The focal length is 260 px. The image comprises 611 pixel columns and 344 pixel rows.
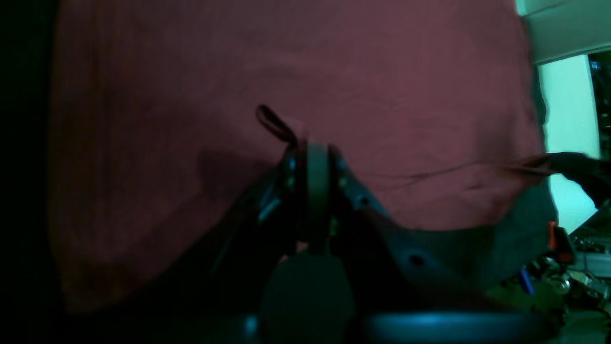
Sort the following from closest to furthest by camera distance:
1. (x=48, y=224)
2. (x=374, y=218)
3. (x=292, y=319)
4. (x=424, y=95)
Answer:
(x=374, y=218), (x=48, y=224), (x=292, y=319), (x=424, y=95)

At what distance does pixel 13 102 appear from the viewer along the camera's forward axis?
0.113 m

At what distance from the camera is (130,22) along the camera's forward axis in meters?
0.141

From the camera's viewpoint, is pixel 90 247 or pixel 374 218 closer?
pixel 374 218

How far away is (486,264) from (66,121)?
0.477 meters

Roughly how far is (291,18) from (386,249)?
19.8 centimetres

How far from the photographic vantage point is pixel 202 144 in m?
0.160

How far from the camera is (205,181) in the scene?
157 mm

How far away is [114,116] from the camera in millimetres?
135

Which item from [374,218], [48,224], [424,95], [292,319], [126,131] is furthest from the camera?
[424,95]

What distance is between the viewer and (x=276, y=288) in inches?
7.10

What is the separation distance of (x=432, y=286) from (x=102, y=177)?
0.146m

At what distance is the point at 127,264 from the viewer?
12.8cm

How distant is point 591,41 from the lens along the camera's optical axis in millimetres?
502

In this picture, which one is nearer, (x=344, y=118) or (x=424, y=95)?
(x=344, y=118)

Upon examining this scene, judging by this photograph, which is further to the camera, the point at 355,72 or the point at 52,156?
the point at 355,72

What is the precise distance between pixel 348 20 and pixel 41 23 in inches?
8.40

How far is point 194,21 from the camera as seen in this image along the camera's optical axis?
0.162 m

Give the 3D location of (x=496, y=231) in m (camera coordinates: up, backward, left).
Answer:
(-0.090, -0.390, -0.290)

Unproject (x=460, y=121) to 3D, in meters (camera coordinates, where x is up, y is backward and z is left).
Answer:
(0.068, -0.343, -0.205)

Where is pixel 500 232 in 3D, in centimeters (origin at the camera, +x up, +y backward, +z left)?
(-9.4, -40.0, -30.5)

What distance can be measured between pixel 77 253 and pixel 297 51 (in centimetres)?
18.6

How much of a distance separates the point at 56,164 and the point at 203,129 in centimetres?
7.0
